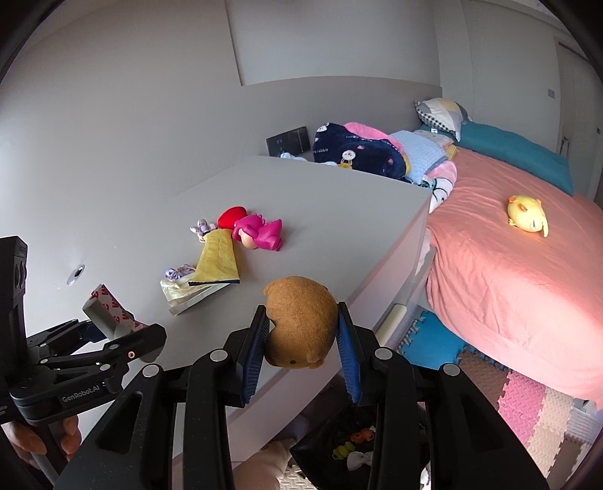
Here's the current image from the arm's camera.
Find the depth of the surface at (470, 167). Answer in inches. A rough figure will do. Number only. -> 40
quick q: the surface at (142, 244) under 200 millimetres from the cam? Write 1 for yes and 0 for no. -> 0
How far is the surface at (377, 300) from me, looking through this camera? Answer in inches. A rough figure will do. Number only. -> 12
